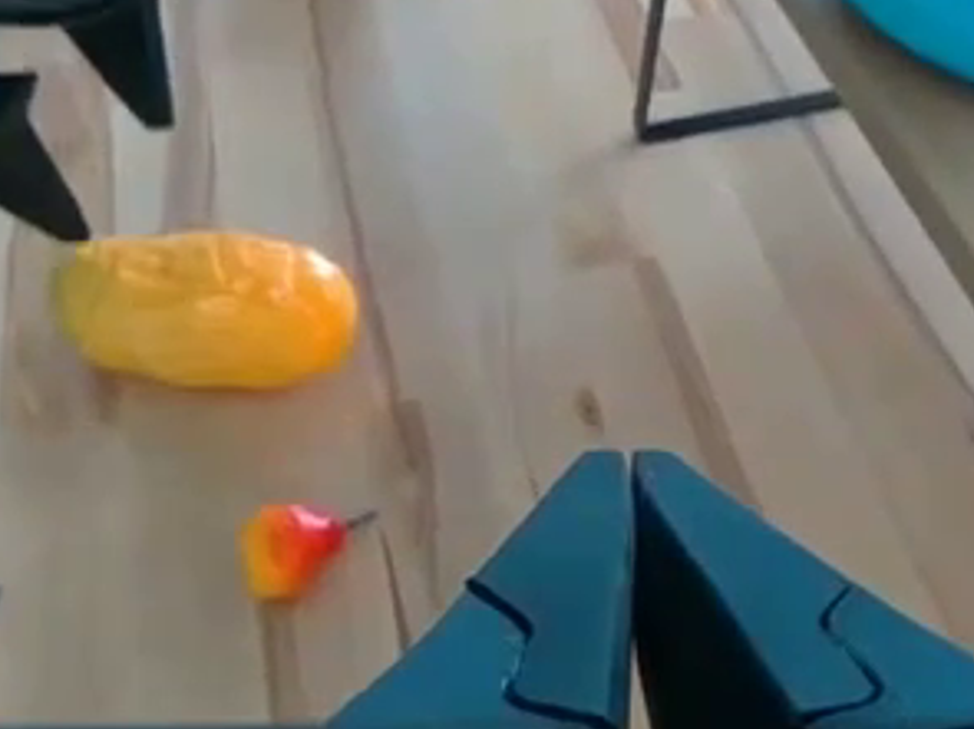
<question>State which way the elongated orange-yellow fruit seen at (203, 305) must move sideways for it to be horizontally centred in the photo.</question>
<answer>right</answer>
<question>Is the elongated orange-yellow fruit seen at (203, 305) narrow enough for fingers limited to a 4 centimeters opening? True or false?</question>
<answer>false</answer>
